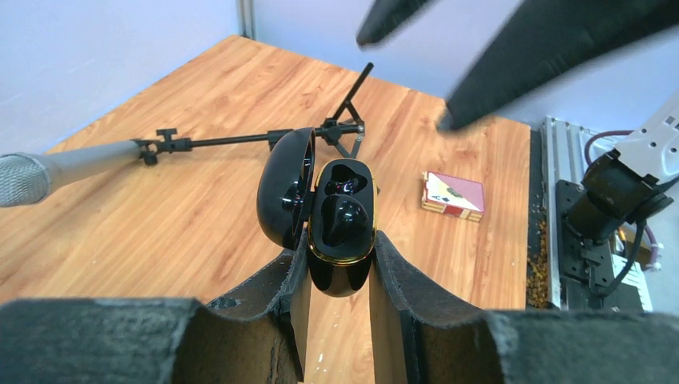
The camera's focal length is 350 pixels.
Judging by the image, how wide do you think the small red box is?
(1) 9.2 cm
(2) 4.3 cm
(1) 9.2 cm
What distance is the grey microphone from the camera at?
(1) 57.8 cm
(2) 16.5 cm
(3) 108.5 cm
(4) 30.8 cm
(4) 30.8 cm
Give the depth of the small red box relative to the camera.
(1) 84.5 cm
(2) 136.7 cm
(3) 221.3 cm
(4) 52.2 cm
(4) 52.2 cm
